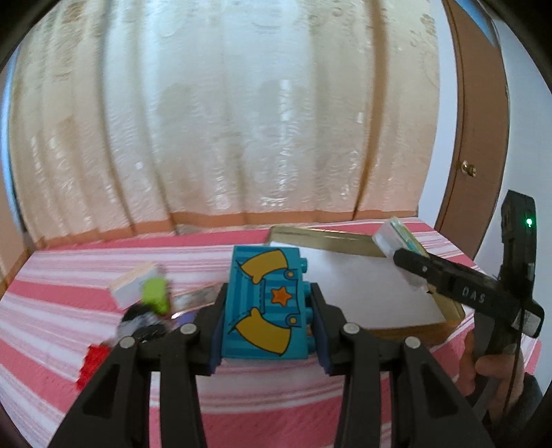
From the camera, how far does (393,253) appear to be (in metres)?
0.19

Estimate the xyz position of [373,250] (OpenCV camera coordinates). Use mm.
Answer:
(194, 28, 359)

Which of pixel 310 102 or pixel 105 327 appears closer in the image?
pixel 105 327

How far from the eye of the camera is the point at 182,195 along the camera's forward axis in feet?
1.31

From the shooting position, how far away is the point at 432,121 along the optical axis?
362 mm

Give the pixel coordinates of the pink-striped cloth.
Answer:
[69, 275]

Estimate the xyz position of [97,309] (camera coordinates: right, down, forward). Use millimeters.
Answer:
(-262, 113, 227)

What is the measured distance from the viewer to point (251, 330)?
0.09 m

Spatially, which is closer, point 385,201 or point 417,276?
point 417,276

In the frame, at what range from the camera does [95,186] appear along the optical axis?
0.30 metres

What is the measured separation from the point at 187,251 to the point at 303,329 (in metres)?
0.33

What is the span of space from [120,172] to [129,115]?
0.350 ft

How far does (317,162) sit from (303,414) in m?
0.43

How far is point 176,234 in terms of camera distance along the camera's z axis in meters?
0.42

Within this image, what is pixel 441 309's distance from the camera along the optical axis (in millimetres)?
234

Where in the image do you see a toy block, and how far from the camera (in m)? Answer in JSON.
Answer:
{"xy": [264, 303], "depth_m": 0.096}

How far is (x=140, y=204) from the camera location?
35.6 centimetres

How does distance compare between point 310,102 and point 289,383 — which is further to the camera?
point 310,102

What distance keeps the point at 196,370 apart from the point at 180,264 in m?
0.31
